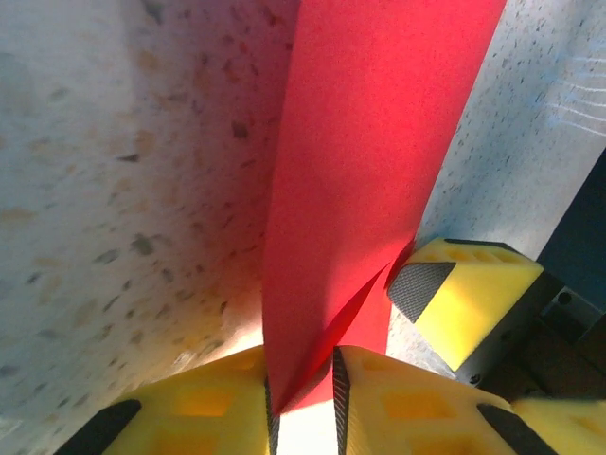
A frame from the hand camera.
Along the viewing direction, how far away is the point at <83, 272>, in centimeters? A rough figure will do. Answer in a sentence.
Relative to the camera, the point at <83, 272> sits at a depth of 6 centimeters.
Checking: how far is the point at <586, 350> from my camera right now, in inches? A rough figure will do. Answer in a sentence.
From the viewpoint of this photo, the point at <586, 350> is 6 inches away.
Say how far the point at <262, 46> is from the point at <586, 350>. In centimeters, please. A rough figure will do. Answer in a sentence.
In the real scene, the point at <262, 46> and the point at <586, 350> are separated by 16 centimeters, point to point.
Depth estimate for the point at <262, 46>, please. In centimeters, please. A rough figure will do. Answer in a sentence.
From where the picture was taken, the point at <262, 46> is about 6 centimeters away.
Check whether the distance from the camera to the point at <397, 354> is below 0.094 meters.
no
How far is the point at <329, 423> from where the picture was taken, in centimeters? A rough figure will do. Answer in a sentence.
In this image, the depth of the point at <329, 423> is roughly 19 centimeters.
